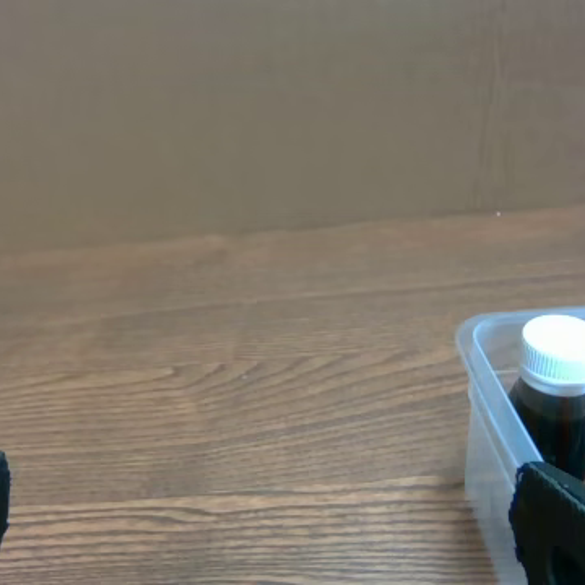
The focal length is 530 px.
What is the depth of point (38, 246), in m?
0.630
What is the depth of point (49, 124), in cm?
55.5
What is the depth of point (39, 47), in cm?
51.6
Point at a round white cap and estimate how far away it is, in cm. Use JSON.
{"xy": [561, 359], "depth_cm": 20.1}
